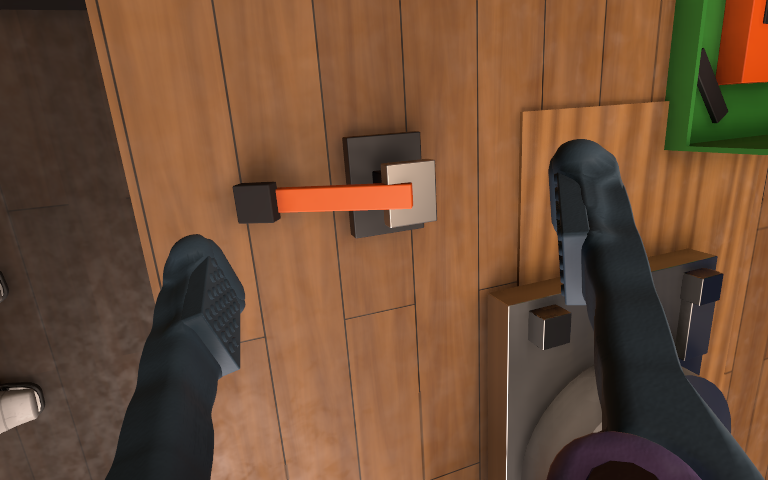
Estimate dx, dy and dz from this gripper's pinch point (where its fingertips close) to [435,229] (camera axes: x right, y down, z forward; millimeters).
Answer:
(76, -11, 493)

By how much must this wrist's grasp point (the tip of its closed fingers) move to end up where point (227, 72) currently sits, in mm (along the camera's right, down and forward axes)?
(-177, -186, 352)

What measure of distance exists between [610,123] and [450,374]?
0.476 meters

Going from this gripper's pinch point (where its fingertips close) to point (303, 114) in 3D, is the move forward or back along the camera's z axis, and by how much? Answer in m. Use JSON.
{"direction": "forward", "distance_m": 0.391}

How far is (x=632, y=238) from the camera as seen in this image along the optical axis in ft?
0.287

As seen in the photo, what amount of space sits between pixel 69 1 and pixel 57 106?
0.808ft

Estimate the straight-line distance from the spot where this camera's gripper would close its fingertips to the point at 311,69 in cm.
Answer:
44.1

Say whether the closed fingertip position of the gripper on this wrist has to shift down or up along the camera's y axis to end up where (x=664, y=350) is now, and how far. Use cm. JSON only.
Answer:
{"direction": "down", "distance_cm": 2.1}

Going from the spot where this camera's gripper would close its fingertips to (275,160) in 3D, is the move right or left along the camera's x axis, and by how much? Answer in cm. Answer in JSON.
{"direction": "left", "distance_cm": 13.3}

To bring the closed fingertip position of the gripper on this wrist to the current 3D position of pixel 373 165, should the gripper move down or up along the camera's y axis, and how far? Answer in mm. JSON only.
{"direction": "up", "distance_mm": 91}

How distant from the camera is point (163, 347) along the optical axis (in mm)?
100

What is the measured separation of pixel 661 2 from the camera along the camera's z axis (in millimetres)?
670

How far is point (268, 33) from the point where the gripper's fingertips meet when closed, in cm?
44.6

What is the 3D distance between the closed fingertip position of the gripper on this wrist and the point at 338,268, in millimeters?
461

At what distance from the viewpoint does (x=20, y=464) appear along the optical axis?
1.209m

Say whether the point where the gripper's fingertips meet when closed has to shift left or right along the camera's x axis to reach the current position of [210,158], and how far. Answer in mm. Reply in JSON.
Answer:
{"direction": "left", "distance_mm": 202}

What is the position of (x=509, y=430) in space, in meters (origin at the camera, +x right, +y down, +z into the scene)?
(0.201, 0.305, 0.689)

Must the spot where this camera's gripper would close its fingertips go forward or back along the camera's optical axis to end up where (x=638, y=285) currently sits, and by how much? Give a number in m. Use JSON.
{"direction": "back", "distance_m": 0.057}

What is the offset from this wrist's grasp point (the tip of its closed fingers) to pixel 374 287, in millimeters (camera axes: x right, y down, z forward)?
(-13, 72, 481)

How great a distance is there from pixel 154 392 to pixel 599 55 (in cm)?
74.7
